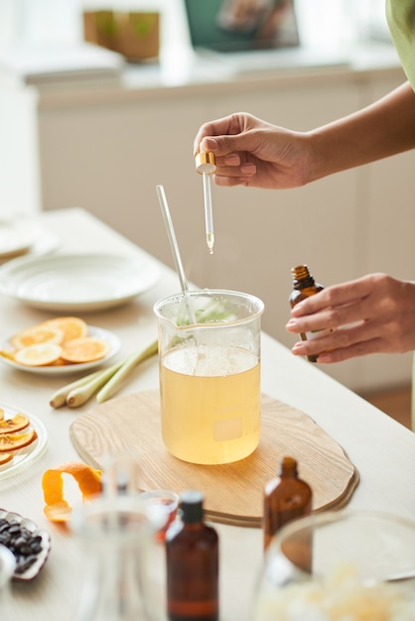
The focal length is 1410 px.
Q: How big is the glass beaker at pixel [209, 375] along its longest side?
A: 0.16 metres.
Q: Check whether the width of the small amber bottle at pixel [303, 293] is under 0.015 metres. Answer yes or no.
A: No.
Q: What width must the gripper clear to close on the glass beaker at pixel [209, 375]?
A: 0.09 metres.
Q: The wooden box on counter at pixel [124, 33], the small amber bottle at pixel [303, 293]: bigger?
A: The wooden box on counter.
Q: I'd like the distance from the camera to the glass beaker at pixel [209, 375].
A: 1.26 metres.
